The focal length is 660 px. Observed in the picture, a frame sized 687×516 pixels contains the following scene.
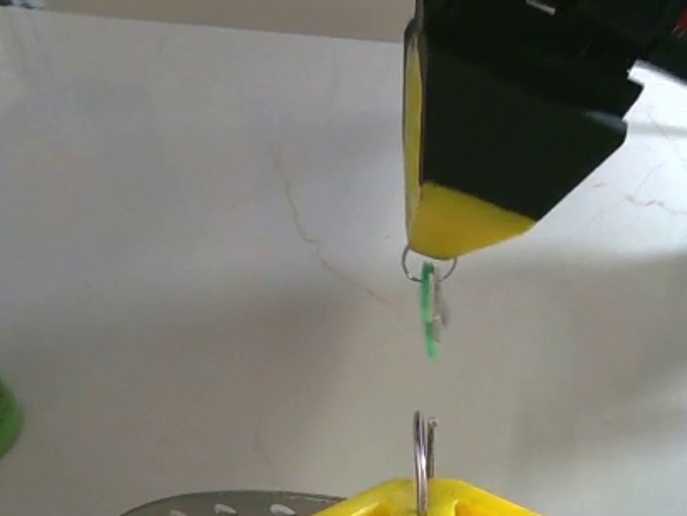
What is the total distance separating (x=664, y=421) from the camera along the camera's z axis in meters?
0.291

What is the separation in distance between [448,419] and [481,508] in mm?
228

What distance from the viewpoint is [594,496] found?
0.267 meters

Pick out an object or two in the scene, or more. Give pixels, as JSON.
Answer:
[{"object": "green key", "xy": [429, 324]}]

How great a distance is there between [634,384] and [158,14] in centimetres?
63.8

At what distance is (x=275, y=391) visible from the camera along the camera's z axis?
12.61 inches

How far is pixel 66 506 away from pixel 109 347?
86mm

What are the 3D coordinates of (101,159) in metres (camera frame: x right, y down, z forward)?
(-0.167, -0.068, 0.477)

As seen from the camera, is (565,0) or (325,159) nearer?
(565,0)

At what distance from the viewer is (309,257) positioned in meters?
0.390

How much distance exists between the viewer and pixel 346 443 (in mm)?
296

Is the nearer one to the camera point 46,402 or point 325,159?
point 46,402

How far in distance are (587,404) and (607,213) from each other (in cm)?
15.1

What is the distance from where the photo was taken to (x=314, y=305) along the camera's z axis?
0.360m

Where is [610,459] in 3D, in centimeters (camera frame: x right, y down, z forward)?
(11.8, 8.9, 27.9)

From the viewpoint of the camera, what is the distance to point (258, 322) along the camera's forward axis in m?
0.354

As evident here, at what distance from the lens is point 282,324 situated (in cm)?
35.3
